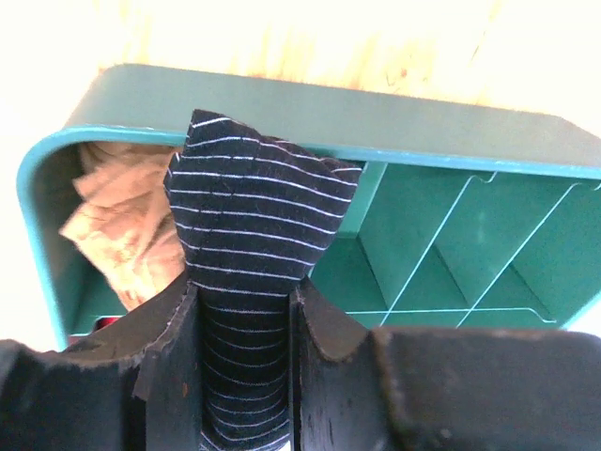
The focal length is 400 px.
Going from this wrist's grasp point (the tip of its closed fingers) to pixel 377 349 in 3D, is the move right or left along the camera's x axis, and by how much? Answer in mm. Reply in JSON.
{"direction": "right", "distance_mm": 26}

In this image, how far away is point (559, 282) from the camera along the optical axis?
0.885ft

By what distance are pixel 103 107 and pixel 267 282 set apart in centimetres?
8.7

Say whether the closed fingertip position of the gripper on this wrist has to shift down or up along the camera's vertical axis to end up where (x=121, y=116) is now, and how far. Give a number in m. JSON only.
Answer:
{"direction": "up", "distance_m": 0.053}

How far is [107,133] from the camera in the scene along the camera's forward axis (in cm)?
12.2

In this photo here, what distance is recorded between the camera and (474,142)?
182mm

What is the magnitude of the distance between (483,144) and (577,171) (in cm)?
3.9

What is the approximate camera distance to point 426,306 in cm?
26.6

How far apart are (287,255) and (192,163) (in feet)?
0.113

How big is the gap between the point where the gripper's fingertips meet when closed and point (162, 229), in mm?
41

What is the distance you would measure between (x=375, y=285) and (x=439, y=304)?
4.3 centimetres

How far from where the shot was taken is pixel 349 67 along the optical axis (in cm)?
21.4

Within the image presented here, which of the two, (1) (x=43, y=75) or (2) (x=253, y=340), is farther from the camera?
(1) (x=43, y=75)

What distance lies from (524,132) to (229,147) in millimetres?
173

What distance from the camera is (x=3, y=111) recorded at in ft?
0.606

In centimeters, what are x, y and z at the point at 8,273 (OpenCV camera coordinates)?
(-19.6, 3.3, 25.3)

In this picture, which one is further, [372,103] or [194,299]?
[372,103]

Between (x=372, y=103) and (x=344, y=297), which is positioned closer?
(x=372, y=103)

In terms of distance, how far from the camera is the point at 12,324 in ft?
0.935

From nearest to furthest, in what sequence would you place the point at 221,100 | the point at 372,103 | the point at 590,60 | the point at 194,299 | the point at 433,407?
the point at 433,407, the point at 194,299, the point at 221,100, the point at 372,103, the point at 590,60

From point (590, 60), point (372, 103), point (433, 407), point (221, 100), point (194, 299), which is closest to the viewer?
point (433, 407)

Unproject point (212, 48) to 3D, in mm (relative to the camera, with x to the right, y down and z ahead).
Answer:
(-42, -85, 190)

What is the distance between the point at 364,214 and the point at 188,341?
0.735ft

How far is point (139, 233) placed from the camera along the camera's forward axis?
0.158m

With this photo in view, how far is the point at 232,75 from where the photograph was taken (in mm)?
198

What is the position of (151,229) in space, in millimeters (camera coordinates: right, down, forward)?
(-60, 2, 159)

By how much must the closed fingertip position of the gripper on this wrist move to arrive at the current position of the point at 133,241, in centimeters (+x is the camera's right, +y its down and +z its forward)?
(-4.8, -1.0, 1.0)
